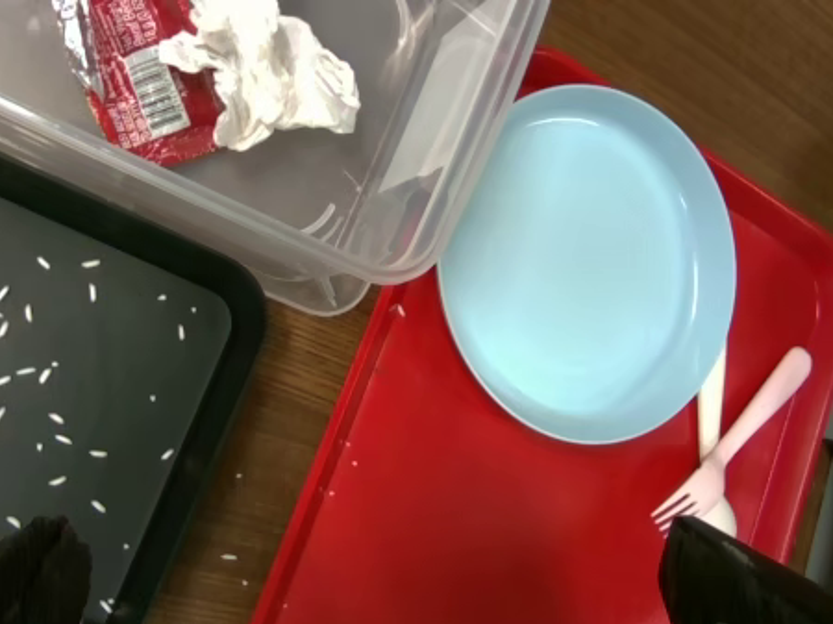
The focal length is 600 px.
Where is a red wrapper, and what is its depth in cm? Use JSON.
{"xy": [154, 108], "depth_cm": 24.3}
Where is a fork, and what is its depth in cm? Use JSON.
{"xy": [696, 497], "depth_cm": 32.8}
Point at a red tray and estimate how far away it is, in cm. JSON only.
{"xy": [471, 552], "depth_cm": 30.6}
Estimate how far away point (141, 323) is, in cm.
25.4
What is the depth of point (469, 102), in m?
0.20
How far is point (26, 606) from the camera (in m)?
0.08
